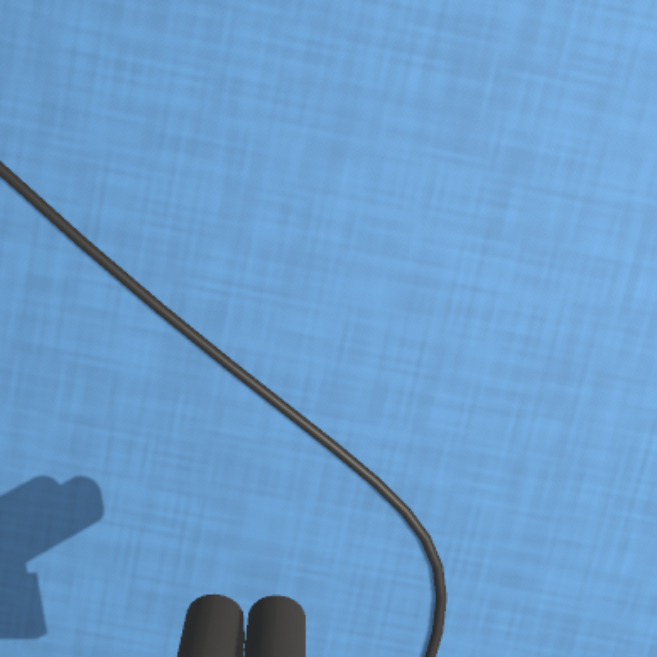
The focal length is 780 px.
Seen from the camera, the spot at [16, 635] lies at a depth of 25.7 cm.
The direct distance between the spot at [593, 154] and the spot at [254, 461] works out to 14.4 cm.
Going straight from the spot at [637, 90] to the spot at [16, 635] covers 26.8 cm.
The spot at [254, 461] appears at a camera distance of 25.3 cm.
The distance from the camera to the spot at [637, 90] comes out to 24.3 cm.
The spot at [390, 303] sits 24.8 cm from the camera.
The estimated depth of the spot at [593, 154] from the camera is 24.5 cm.
